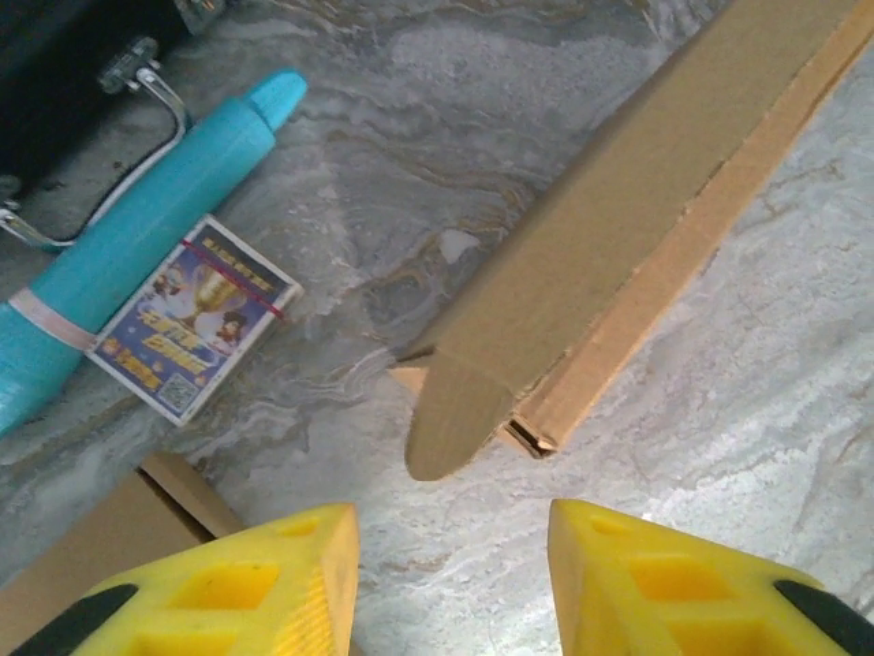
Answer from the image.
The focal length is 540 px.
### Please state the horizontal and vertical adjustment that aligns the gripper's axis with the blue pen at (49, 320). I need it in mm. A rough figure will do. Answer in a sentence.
The in-plane displacement from the gripper axis to the blue pen at (49, 320) amounts to 177 mm to the left and 26 mm down.

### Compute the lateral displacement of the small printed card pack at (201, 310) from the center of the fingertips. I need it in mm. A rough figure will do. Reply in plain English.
For the small printed card pack at (201, 310): 121 mm to the left.

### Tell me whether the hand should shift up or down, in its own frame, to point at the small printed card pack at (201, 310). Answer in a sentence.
For pointing at the small printed card pack at (201, 310), the required vertical shift in the gripper frame is down.

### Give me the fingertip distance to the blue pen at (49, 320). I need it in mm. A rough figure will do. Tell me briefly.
228 mm in a straight line.

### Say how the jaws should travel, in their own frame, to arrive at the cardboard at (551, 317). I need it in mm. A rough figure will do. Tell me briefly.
25 mm to the right, 16 mm up and 54 mm forward.

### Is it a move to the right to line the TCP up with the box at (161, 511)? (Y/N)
N

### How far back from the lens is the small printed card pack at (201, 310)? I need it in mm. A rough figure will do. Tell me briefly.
Somewhere near 259 mm.

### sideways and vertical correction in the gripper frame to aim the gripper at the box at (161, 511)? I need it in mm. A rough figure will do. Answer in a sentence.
The alignment correction needed for the box at (161, 511) in gripper coordinates is 120 mm to the left and 92 mm down.

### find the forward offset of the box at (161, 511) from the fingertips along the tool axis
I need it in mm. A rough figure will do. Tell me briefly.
97 mm ahead.

